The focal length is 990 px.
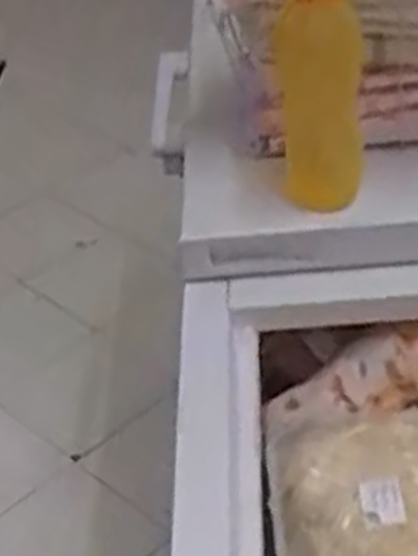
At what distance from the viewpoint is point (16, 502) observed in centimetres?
206.5

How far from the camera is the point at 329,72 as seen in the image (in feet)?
3.614

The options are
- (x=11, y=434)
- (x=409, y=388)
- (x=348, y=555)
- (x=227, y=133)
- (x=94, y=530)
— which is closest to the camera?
(x=348, y=555)

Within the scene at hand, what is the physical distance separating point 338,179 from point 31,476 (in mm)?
1193

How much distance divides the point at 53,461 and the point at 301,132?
1168 mm

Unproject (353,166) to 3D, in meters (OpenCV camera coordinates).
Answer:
(0.165, -0.126, 1.143)

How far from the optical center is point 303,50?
1115mm

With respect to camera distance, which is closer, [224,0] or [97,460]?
[224,0]

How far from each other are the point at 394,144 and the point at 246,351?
0.341 metres

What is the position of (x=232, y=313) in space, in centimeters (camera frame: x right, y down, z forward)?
(2.6, 4.0, 110.6)

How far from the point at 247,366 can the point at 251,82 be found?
343 mm

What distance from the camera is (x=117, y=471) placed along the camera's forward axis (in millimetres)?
2034

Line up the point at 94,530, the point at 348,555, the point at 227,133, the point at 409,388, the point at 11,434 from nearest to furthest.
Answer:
the point at 348,555, the point at 409,388, the point at 227,133, the point at 94,530, the point at 11,434

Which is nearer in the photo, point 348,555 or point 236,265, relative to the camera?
point 348,555

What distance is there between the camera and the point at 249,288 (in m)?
1.148

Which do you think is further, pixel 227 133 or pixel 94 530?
pixel 94 530

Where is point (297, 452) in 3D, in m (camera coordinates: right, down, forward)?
(0.098, 0.192, 1.083)

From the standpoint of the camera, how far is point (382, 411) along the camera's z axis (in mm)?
1098

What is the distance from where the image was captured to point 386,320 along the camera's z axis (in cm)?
112.7

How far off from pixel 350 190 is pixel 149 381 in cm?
112.6

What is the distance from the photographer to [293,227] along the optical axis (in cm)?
112.8

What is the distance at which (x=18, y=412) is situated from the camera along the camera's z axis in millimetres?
2226

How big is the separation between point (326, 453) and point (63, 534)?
1065 mm
